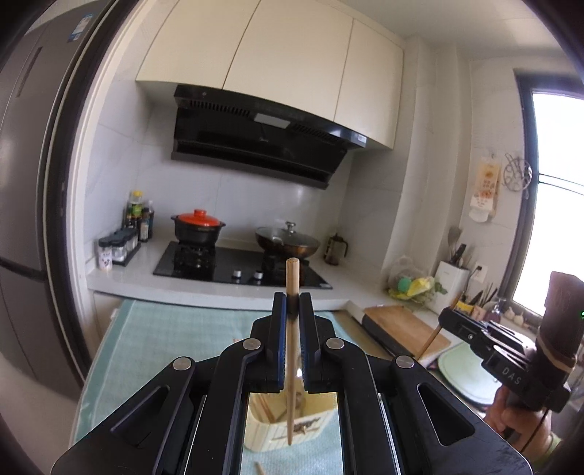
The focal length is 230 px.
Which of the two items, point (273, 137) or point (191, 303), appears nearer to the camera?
point (191, 303)

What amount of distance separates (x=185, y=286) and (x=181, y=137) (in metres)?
0.69

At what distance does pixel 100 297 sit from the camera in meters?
0.57

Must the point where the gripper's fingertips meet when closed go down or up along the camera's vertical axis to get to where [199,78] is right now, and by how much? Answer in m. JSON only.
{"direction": "up", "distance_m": 0.670}

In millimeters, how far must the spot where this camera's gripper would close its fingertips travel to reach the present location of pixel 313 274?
1004

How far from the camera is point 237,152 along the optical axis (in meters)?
1.04

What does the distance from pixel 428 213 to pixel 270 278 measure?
85.8 centimetres

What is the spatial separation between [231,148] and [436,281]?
1201 millimetres

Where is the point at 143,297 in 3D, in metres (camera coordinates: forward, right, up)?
(0.622, -0.488, -0.186)

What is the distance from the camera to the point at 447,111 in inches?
33.18

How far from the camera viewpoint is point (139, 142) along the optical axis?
0.88 metres

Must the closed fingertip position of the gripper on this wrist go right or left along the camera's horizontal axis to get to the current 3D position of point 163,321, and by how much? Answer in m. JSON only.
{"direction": "left", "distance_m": 0.380}

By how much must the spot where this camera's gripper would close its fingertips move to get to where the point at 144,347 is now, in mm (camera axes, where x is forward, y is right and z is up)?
(317, -376, -237)

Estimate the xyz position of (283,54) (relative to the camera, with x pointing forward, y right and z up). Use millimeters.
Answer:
(722, -30, 806)

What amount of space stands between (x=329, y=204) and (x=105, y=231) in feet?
4.13

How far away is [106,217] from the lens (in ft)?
2.22

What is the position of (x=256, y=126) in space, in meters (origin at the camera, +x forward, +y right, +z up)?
(0.959, -0.158, 0.543)

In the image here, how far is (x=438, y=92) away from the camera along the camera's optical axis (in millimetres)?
870

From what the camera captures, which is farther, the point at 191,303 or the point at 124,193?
the point at 124,193

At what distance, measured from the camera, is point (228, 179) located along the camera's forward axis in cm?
118.0

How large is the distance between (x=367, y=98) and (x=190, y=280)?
1140 millimetres

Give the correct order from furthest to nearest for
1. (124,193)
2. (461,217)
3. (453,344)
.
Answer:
(461,217)
(124,193)
(453,344)

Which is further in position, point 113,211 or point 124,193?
point 124,193

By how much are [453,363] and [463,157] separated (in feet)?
3.17

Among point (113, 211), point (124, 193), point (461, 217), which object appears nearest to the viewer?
point (113, 211)

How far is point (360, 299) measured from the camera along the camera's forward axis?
937mm

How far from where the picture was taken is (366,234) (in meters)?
1.20
